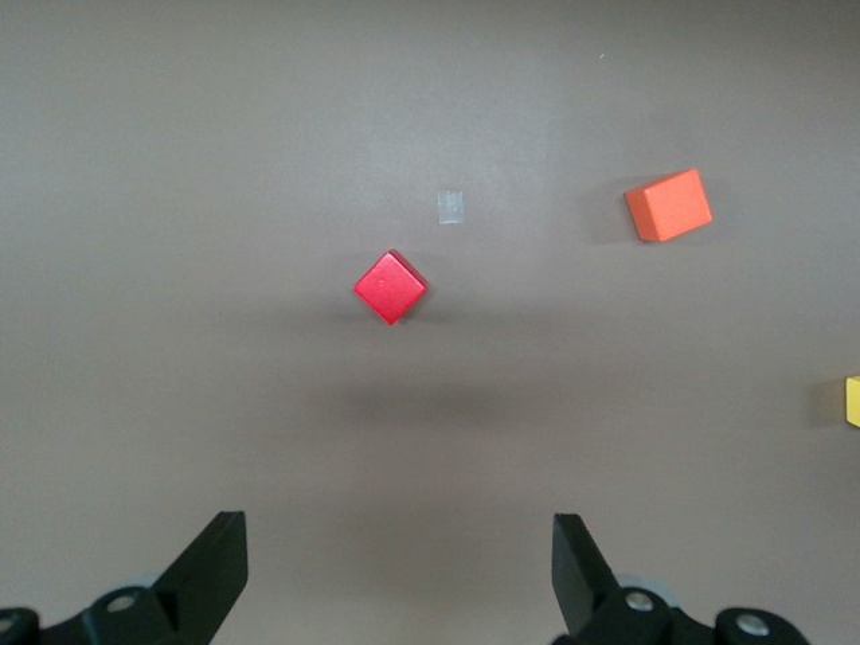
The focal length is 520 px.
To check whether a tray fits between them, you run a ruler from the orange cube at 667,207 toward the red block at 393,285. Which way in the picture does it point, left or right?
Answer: Left.
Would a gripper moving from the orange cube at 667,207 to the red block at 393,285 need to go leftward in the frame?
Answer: Yes.
